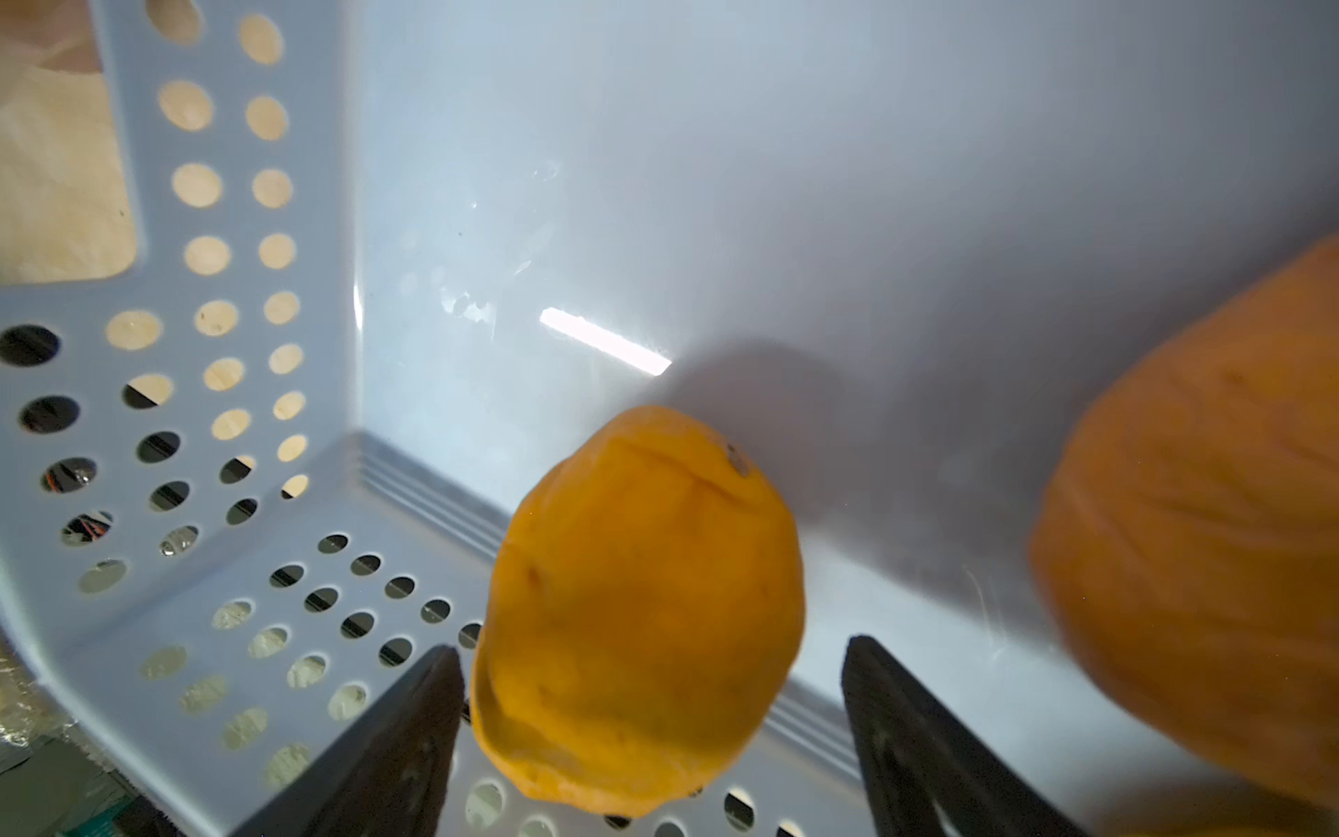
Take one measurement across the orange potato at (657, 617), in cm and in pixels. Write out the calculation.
Actual size ≈ 5.8 cm
Edges: (491, 577), (797, 651)
Apparent size = √((797 − 491)² + (651 − 577)²) = 315 px
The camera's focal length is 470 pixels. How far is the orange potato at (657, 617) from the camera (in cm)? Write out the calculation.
Depth = focal length × actual size ÷ apparent size = 470 × 5.8 ÷ 315 = 8.7 cm
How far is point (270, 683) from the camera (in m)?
0.120
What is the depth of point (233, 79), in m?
0.101
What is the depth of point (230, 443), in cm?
12.9
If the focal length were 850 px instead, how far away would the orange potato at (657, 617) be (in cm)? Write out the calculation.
Depth = focal length × actual size ÷ apparent size = 850 × 5.8 ÷ 315 = 15.7 cm
